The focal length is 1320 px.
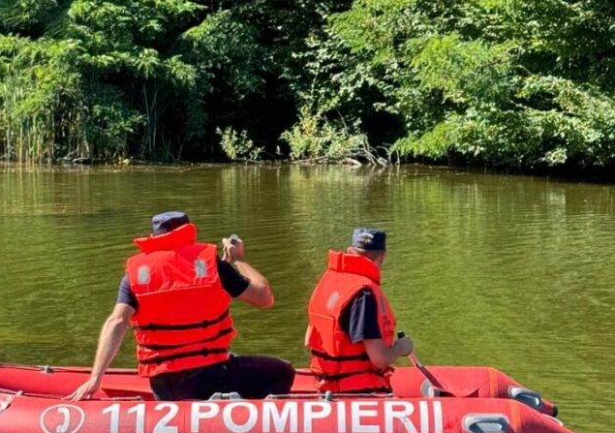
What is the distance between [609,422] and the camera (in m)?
7.53

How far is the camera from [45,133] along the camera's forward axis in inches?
1010

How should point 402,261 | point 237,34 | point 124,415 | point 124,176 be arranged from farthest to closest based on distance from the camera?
point 237,34 > point 124,176 > point 402,261 > point 124,415

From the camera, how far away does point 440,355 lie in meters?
9.08

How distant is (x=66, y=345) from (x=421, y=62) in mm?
15211

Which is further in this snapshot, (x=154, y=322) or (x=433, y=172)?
(x=433, y=172)

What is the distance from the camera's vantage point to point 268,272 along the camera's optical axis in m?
12.5

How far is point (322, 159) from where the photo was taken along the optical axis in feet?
89.5

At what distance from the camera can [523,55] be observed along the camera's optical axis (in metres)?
22.9

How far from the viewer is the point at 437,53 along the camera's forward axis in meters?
23.2

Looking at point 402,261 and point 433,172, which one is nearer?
point 402,261

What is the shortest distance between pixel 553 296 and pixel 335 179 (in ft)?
40.2

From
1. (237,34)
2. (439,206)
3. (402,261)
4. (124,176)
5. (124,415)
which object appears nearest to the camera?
(124,415)

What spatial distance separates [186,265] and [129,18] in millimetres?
20151

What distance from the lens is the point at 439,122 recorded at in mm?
24889

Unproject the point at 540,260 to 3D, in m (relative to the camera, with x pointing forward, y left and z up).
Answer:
(13.33, -2.35, -0.44)

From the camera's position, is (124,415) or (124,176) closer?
(124,415)

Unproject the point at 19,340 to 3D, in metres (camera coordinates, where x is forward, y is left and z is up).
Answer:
(9.63, 2.10, -0.90)

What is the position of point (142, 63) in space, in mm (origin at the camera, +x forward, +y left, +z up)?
(26081, 3236, 3006)

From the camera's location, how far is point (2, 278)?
12.1m

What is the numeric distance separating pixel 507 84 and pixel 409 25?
3.44 m

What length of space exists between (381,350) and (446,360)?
7.83 ft

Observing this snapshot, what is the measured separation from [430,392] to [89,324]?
3899 mm
